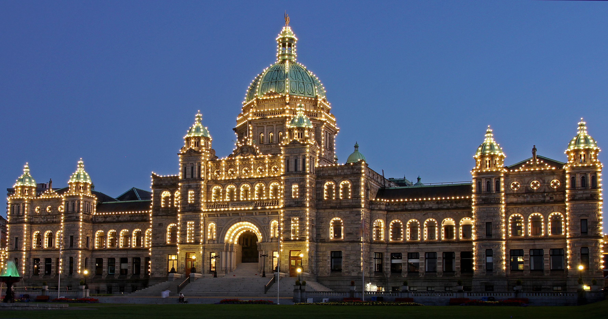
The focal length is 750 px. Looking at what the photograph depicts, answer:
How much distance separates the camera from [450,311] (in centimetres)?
5859

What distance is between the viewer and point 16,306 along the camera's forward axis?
63.9m

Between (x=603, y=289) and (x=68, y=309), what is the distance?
161 feet

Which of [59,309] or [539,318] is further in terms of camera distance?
[59,309]

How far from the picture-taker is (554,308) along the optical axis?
211 ft

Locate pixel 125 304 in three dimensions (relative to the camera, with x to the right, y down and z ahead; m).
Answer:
(-18.12, 14.72, 76.75)

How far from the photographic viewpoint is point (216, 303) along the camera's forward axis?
7644cm

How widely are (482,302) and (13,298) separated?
4361cm

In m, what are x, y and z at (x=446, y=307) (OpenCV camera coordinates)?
(12.37, 12.88, 65.69)

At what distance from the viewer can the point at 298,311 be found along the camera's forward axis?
194 feet

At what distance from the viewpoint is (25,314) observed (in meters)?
53.7

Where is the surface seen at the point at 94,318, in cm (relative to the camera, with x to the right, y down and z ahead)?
(-1408, 1069, 5075)

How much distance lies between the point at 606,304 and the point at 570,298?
10.3 m

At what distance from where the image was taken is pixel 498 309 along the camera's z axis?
204ft

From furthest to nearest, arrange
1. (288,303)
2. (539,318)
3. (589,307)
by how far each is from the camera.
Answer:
(288,303)
(589,307)
(539,318)

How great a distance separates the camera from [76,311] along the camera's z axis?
60.2 m

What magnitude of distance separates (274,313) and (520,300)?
2639 centimetres

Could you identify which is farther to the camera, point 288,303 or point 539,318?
point 288,303

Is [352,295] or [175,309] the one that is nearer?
[175,309]

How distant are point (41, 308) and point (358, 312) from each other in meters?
27.1

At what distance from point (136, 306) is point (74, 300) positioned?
14.5 meters

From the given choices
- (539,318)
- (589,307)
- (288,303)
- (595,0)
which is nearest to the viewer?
(595,0)

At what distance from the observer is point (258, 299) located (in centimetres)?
7688
